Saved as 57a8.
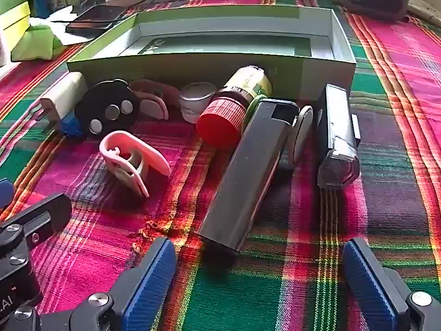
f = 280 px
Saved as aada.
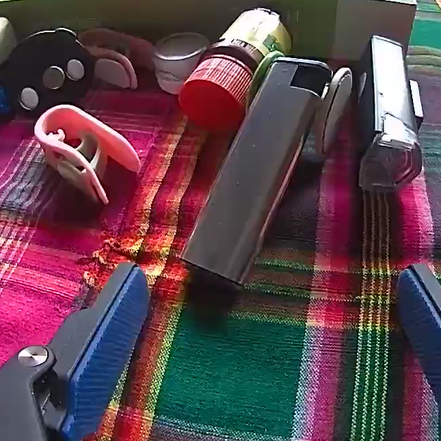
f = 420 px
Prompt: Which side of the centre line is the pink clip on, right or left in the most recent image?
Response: left

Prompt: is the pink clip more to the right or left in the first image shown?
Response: left

